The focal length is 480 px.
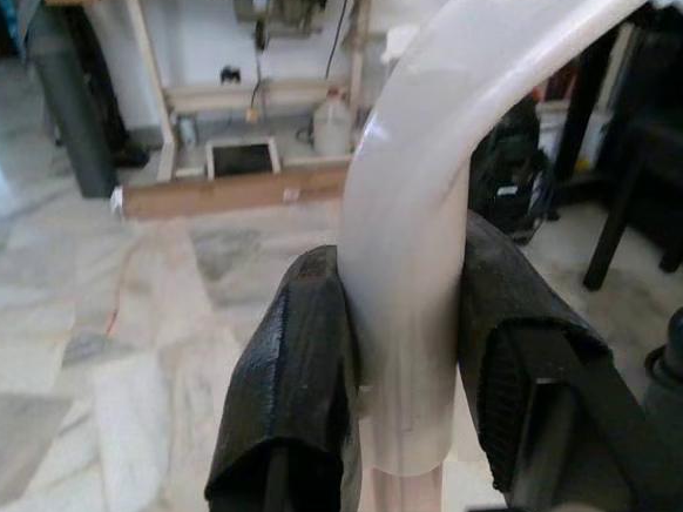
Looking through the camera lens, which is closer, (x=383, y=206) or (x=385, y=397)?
(x=383, y=206)

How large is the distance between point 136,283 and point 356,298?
1231mm

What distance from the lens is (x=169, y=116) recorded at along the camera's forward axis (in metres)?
1.67

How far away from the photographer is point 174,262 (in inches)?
49.59

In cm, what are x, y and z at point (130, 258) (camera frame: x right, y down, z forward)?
(-56.5, 0.7, 126.6)

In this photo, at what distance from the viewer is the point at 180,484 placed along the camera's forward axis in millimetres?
802

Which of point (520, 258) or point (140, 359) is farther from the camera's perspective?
point (140, 359)

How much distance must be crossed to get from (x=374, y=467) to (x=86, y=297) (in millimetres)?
1218

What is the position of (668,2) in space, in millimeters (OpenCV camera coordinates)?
(677, -524, 949)

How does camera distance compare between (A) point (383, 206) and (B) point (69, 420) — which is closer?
(A) point (383, 206)

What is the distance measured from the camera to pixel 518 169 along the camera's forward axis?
45.20 inches

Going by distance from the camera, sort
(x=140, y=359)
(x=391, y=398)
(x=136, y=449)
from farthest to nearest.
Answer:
1. (x=140, y=359)
2. (x=136, y=449)
3. (x=391, y=398)

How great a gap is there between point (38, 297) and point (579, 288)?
4.453ft

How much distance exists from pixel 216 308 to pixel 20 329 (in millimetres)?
431

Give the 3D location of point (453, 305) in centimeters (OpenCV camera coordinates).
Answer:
(1.8, 0.8, 7.5)

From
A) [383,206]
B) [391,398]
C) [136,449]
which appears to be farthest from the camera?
[136,449]

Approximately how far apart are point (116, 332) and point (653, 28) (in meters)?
1.36

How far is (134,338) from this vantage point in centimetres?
104.3

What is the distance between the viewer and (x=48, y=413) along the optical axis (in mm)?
898

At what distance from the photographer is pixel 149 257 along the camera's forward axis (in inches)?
50.06

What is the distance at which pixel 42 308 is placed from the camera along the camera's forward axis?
1115 mm

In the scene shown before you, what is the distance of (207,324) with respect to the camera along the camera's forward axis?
1080mm

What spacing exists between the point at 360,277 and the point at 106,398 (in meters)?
1.01
